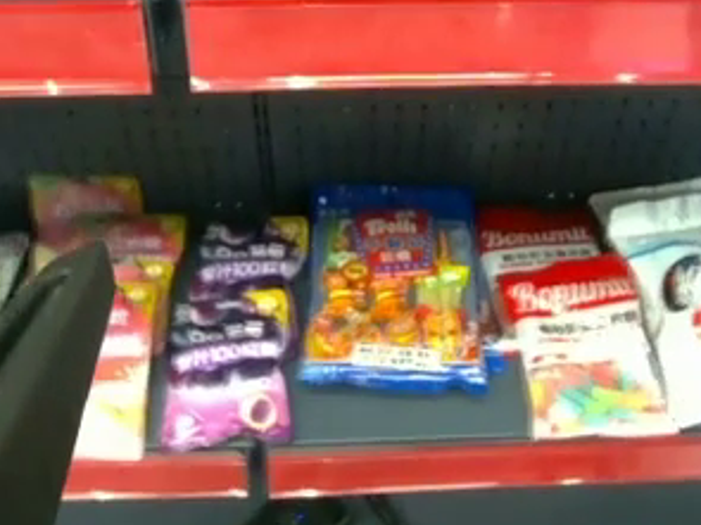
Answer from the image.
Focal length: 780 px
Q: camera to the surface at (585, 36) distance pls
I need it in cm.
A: 35.4 centimeters.
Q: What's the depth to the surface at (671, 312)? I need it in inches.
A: 27.2 inches.
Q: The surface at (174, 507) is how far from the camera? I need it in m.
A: 0.988 meters.
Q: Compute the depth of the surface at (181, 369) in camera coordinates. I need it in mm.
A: 684 millimeters.
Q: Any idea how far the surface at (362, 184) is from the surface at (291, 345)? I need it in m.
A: 0.209 meters.
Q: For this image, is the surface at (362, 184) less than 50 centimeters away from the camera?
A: No.
